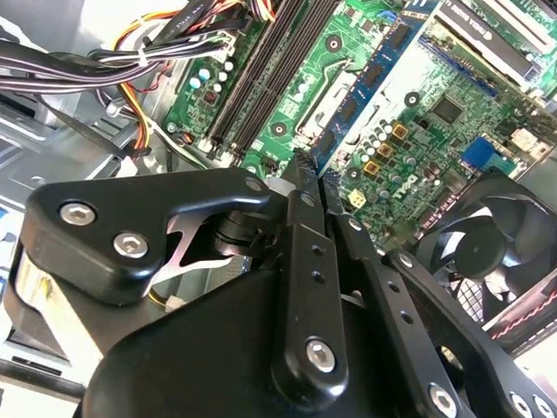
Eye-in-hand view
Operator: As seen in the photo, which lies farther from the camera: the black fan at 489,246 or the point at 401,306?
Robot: the black fan at 489,246
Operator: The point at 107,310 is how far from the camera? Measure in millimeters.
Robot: 70 millimeters or so.
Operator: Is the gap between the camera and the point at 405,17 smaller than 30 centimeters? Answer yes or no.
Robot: Yes
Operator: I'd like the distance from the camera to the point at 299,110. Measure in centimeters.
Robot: Around 28.2 centimeters.
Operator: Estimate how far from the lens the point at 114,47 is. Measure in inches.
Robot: Approximately 9.9 inches.
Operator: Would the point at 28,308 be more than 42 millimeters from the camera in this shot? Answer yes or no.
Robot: Yes
